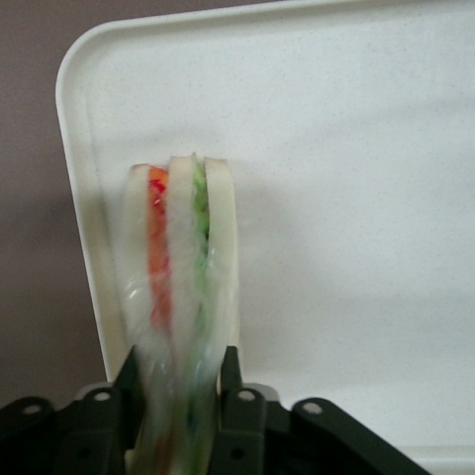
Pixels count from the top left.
What's the fingertip-to-target distance if the target is the sandwich @ (180,298)? about 1.7 inches
